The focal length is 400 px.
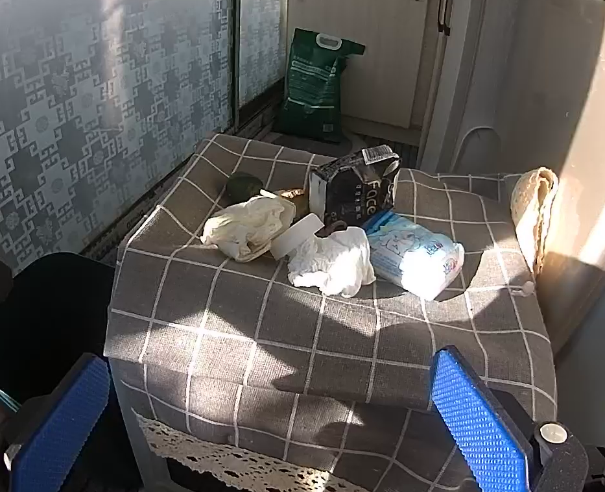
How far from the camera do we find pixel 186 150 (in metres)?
1.006

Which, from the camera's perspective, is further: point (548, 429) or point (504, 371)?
point (504, 371)

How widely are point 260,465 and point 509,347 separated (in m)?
0.173

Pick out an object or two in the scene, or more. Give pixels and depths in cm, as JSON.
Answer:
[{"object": "worktop", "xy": [333, 338], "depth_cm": 21.0}]

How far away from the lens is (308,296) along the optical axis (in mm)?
228

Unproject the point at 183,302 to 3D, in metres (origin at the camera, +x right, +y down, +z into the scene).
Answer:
(-0.070, 0.033, 0.226)

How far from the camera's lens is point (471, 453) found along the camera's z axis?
8.4cm

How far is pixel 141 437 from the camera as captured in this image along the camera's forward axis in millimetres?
325

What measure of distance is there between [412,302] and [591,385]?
187 millimetres

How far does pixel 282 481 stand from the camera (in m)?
0.229

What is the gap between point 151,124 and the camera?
822 mm

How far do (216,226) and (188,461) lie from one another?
0.560ft

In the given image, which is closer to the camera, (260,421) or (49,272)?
(260,421)

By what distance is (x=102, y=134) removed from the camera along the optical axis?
0.671 m

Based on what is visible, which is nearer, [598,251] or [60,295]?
[598,251]

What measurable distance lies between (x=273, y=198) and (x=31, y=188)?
0.488 metres

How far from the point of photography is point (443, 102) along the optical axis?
765 millimetres

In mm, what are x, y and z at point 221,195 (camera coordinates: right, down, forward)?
(-65, -41, 316)
